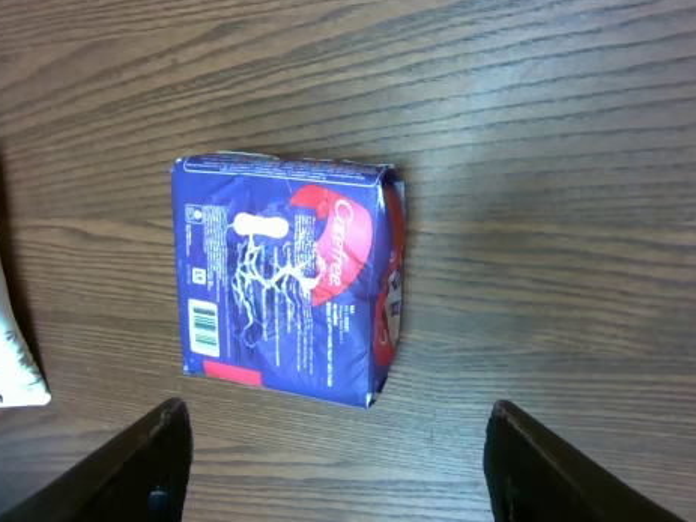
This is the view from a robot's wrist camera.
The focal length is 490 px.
the small barcode at (206,322) from gripper fingertips ... 7.5 in
